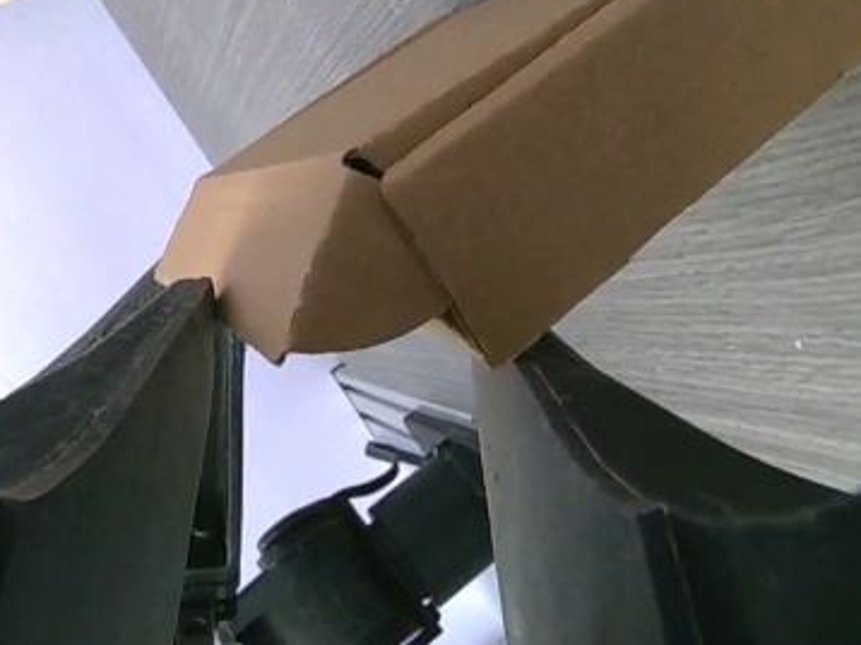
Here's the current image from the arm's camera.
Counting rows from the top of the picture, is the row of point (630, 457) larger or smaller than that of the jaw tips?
larger
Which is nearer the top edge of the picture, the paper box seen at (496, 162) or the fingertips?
the paper box seen at (496, 162)
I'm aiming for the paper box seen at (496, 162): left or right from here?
right
